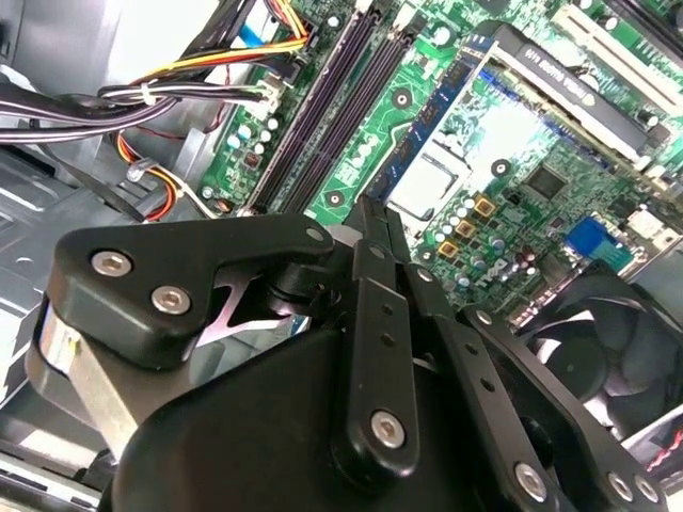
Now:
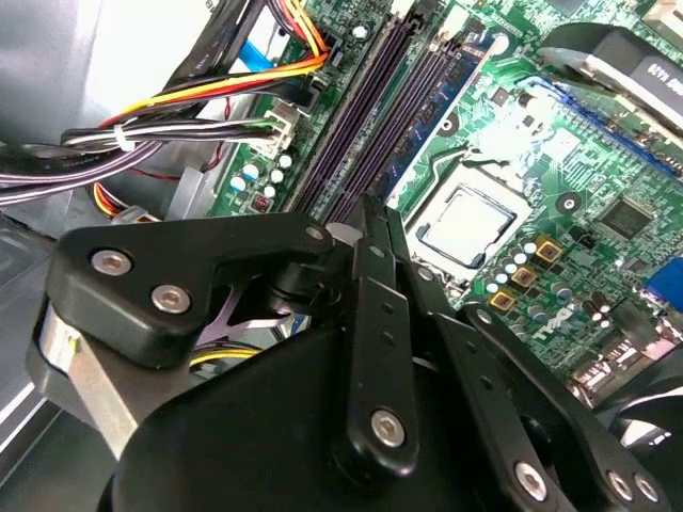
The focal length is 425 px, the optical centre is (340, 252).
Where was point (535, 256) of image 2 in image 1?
[474, 212]
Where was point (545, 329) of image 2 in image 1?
[486, 277]
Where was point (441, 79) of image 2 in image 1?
[396, 62]
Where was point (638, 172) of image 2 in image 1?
[554, 143]
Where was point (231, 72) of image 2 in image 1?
[232, 46]
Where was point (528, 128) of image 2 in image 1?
[467, 104]
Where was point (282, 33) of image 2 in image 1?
[273, 21]
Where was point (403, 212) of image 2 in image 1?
[368, 173]
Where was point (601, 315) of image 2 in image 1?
[528, 263]
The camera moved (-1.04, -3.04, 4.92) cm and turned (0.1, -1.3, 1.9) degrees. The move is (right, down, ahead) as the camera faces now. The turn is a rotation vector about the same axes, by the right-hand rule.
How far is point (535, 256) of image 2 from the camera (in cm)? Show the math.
Match in image 1: (474, 212)
Lens distortion: small
Corrected for the turn = (474, 212) rotated by (-0.1, 1.3, -1.9) degrees = (483, 208)
Shift in x = 483 - 535 = -52 px
Pixels from centre = 483 - 340 = 143 px
Depth = (focal length × move right - pixels from centre × move ahead) / shift = (425 × (-1.04) - 143 × 4.92) / (-52) = (-442 - 703.56) / (-52) = -1145.56 / (-52) = 22.0 cm
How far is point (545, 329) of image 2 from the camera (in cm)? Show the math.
Match in image 1: (486, 277)
Lens distortion: small
Corrected for the turn = (486, 277) rotated by (-0.1, 1.3, -1.9) degrees = (498, 273)
Shift in y = 273 - 329 = -56 px
Pixels from centre = 273 - 252 = 21 px
Depth = (focal length × move down - pixels from centre × move ahead) / shift = (425 × (-3.04) - 21 × 4.92) / (-56) = (-1292 - 103.32) / (-56) = -1395.32 / (-56) = 24.9 cm
